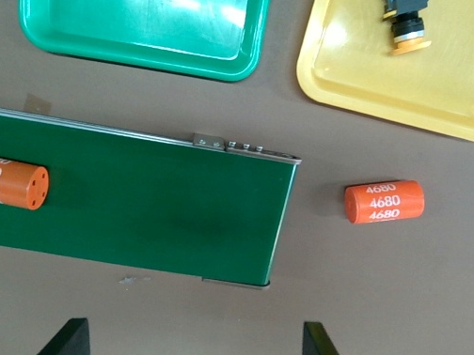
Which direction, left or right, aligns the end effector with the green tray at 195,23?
left

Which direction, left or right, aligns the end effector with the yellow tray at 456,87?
right

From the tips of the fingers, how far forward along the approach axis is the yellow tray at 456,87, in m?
0.274 m

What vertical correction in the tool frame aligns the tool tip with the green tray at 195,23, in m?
up: 0.223 m

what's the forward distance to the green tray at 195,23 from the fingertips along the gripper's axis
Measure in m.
0.260 m

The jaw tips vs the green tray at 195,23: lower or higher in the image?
lower

